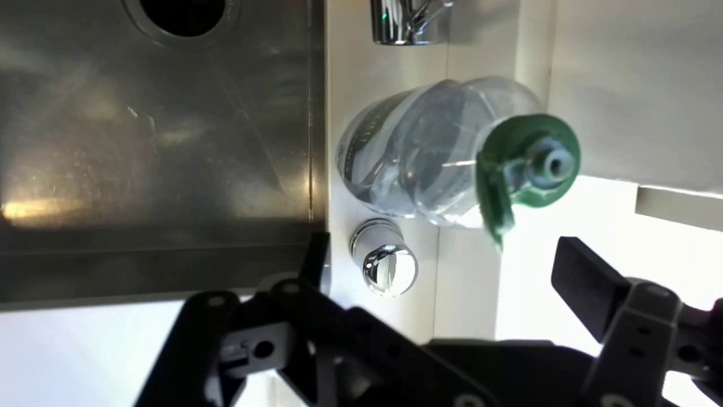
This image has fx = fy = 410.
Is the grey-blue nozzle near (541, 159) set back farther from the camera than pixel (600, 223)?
No.
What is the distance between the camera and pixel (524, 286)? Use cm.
26.7 cm.
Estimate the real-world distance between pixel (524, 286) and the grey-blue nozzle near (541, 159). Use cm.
17.0 cm.
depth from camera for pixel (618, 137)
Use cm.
20.3 cm.
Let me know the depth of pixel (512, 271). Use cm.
26.3 cm.
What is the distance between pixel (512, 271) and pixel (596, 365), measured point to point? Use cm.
19.2 cm.
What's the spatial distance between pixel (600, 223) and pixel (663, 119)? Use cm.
10.7 cm.
